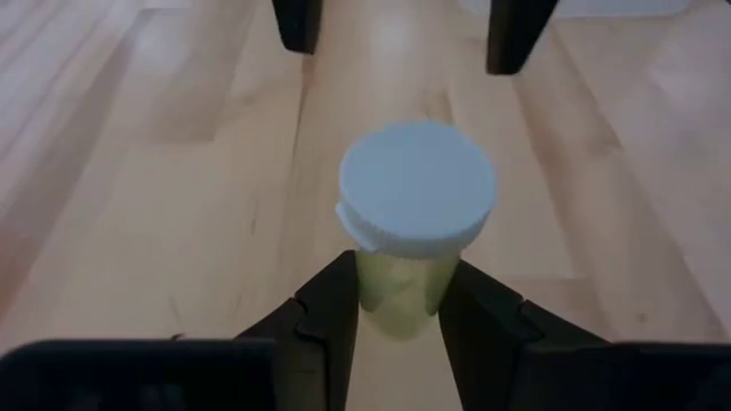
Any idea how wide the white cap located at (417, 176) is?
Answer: 2.3 centimeters
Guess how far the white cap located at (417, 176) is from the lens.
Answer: 5.7 centimeters
